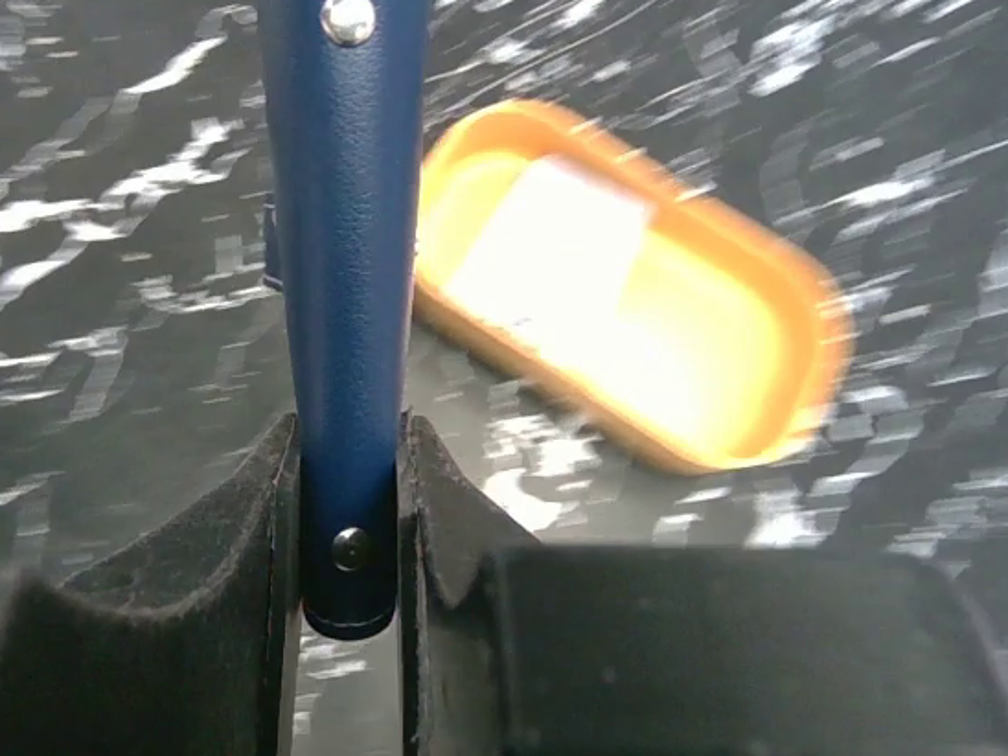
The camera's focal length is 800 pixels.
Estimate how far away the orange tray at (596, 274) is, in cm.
36.1
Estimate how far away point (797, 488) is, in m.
0.36
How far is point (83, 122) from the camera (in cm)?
37.4
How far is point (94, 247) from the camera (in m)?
0.36
